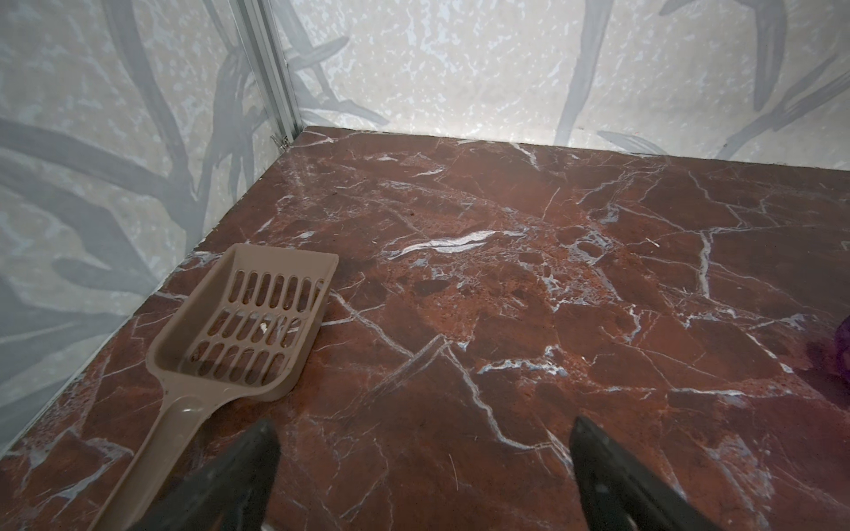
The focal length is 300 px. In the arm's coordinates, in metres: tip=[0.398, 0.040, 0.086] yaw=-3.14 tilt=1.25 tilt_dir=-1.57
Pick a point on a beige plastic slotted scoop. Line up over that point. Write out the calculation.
Beige plastic slotted scoop: pixel (248, 331)
Spot straight below the gripper: (422, 491)
Gap right in the image ≈ -0.115 m
Gap up in the image ≈ 0.082 m
Image right, in the arm's axes = (cos(yaw), sin(yaw)) = (cos(-3.14), sin(-3.14)) = (-1.000, -0.002)
Image up, in the arm's axes = (-sin(yaw), cos(yaw)) = (0.002, -1.000)
Move = gap right × image right + gap up × image up = -0.115 × (-1.000, -0.002) + 0.082 × (0.002, -1.000) = (0.115, -0.082) m
Goal = tip + move = (0.398, 0.040) + (0.115, -0.082) = (0.513, -0.042) m
Length of the move = √(0.115² + (-0.082)²) = 0.141 m
Lined up before moving (within 0.02 m)? 0.141 ≥ 0.02, so no
